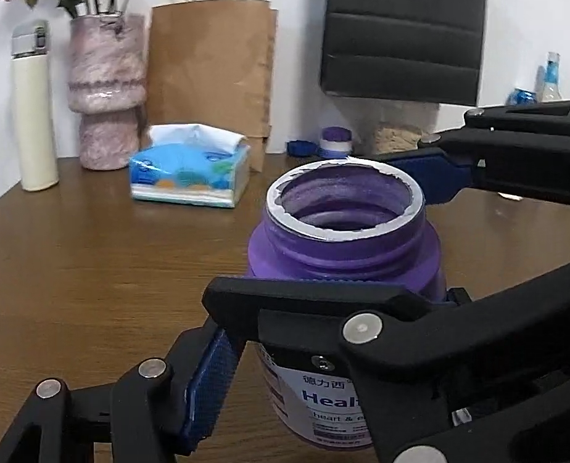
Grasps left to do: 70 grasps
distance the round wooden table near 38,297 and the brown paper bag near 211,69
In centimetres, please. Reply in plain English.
The straight-line distance between the round wooden table near 38,297 and the brown paper bag near 211,69 is 40cm.
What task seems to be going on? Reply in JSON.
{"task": "gripping an open purple jar"}
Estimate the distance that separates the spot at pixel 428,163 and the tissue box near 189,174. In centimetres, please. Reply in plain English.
The distance from the spot at pixel 428,163 to the tissue box near 189,174 is 35cm.
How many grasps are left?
There are 70 grasps left to do.
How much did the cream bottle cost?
I can't tell the bottle's price from the photo.
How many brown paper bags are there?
There is one brown paper bag.
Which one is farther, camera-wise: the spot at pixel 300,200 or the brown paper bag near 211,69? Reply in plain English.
In this photo, of the spot at pixel 300,200 and the brown paper bag near 211,69, the more distant one is the brown paper bag near 211,69.
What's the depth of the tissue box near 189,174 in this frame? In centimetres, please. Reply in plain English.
From the lens, the tissue box near 189,174 is about 42cm away.
